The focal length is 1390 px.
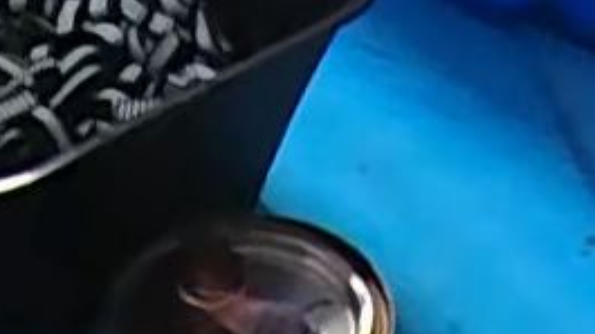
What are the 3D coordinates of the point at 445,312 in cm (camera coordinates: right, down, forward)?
(5.0, 4.9, 47.4)

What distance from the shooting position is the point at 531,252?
1.610 ft

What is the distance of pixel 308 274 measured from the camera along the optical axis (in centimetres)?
43.3

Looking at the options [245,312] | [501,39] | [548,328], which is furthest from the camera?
[501,39]

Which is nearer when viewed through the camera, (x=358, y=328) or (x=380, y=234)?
(x=358, y=328)

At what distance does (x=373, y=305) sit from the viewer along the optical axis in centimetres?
40.5

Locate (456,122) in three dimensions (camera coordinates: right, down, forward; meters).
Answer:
(0.062, -0.017, 0.544)

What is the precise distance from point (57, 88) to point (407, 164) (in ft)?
0.440

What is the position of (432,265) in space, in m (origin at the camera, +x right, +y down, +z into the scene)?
(0.046, 0.034, 0.486)

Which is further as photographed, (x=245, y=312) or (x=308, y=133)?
(x=308, y=133)

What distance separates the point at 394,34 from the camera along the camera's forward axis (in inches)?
23.50

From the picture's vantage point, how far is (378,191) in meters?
0.515

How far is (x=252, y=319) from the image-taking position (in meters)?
0.385

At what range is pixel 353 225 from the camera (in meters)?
0.508

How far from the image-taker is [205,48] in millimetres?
509

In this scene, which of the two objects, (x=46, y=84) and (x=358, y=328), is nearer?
(x=358, y=328)

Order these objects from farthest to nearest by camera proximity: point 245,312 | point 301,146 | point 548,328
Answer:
point 301,146 → point 548,328 → point 245,312

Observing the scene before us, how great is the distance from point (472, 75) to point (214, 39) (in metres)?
0.119

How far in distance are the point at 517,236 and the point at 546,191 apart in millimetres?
29

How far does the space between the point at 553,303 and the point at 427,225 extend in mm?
56

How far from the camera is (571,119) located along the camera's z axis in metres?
0.552

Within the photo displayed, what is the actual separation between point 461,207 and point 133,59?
0.130 meters

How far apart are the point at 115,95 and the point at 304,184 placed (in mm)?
84
